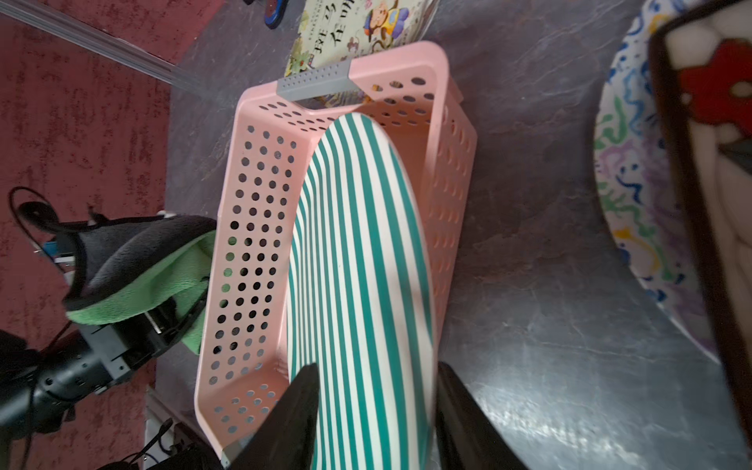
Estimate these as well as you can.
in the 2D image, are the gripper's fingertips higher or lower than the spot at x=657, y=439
The gripper's fingertips are higher in the 2D image.
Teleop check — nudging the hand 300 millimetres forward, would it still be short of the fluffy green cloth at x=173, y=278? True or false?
False
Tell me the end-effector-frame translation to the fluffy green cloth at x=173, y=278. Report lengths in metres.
It's 0.191 metres left, 0.060 metres down and 0.138 metres forward.
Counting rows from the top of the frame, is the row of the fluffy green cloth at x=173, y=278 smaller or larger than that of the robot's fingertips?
The row number is smaller for the fluffy green cloth at x=173, y=278.
